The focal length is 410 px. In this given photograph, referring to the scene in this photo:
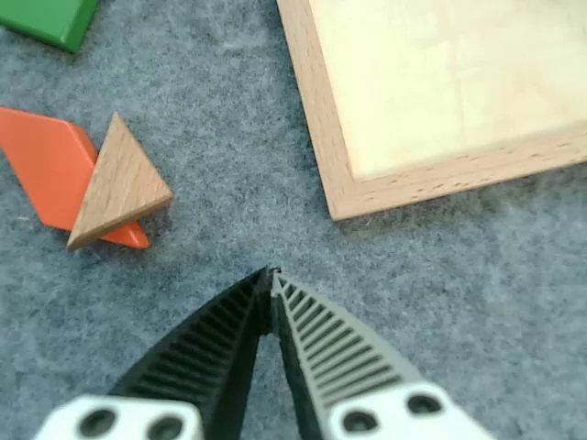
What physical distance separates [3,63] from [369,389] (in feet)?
0.549

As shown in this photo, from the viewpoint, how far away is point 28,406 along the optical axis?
144mm

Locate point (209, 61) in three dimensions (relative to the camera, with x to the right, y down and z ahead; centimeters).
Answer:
(-2.8, -5.4, 14.2)

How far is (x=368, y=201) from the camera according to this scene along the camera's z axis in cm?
12.3

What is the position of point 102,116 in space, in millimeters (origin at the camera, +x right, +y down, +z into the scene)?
(-67, -36, 146)

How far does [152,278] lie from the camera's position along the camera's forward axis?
140 millimetres

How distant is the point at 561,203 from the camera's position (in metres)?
0.124

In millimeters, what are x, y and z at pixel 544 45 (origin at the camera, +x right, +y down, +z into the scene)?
(76, -53, 126)

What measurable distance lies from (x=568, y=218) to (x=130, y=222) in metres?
0.134

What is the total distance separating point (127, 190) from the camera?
0.421 feet

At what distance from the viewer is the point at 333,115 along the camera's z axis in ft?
0.416

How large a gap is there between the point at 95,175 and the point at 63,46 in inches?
2.05

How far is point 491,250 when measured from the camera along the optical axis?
0.126m

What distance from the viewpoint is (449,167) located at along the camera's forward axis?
0.415ft

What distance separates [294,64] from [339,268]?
65mm

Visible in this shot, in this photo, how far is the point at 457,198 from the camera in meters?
0.128
